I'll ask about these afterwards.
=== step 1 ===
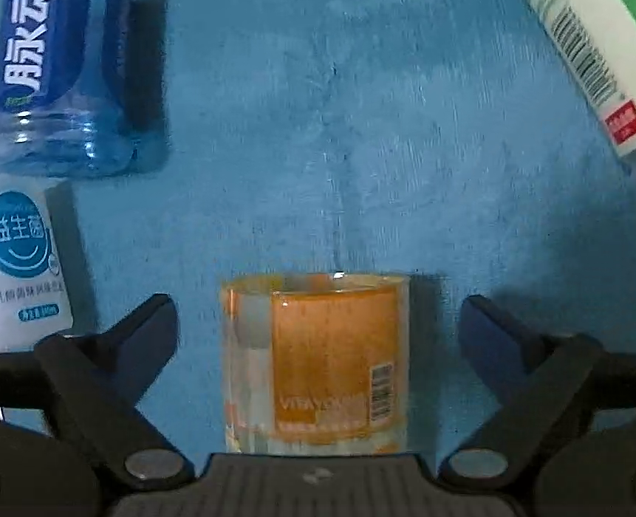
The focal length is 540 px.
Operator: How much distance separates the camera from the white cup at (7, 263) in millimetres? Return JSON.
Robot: {"result_mm": 209}
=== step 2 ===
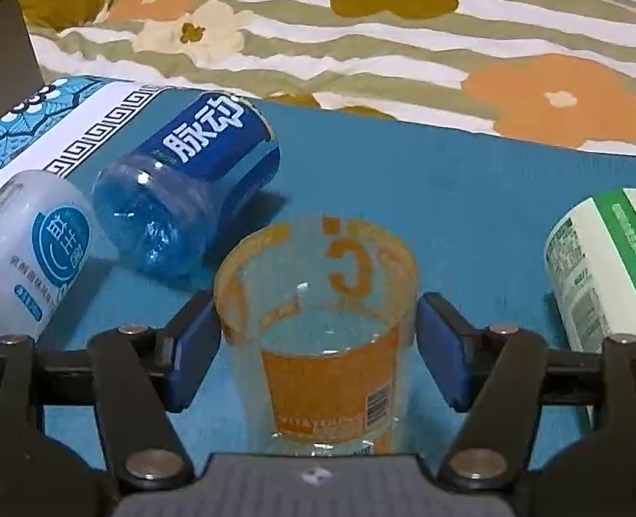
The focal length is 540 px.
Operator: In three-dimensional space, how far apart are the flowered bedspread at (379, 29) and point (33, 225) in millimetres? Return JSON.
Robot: {"result_mm": 817}
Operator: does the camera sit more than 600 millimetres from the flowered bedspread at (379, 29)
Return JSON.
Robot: {"result": true}
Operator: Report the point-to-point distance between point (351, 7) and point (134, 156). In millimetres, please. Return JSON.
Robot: {"result_mm": 865}
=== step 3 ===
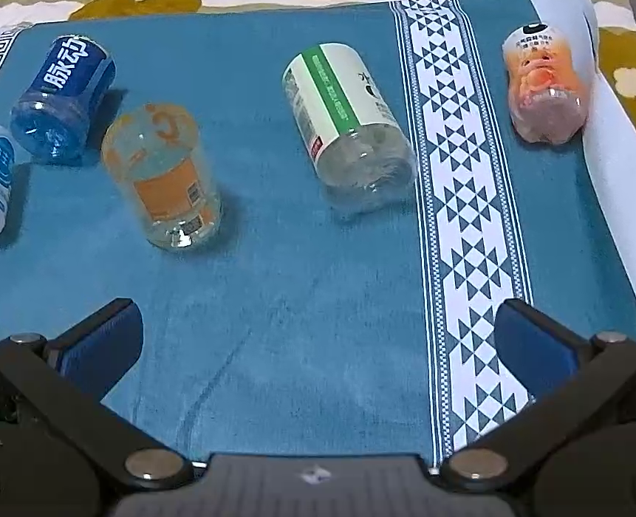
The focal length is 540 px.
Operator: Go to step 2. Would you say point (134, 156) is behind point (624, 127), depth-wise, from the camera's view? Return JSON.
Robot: {"result": false}
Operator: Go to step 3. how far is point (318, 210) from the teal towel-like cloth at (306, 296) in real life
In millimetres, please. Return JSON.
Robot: {"result_mm": 63}
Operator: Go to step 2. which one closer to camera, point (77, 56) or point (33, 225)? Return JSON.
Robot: {"result": "point (33, 225)"}
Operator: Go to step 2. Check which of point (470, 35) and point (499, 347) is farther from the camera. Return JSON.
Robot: {"result": "point (470, 35)"}
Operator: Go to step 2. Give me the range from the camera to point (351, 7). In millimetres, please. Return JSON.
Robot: {"result_mm": 977}
